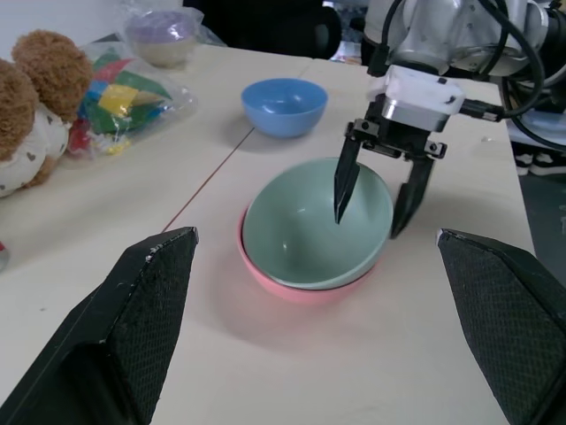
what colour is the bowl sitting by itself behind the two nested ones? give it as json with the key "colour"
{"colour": "blue"}

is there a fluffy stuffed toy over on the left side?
yes, there's a brown fluffy toy at the left edge.

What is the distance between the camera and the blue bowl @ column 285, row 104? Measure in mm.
528 mm.

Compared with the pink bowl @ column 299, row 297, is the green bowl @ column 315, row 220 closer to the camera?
Nope.

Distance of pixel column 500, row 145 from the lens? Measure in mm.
492 mm.

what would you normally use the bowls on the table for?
they're normally used for holding or serving food.

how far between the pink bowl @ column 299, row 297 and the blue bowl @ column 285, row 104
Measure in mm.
344 mm.

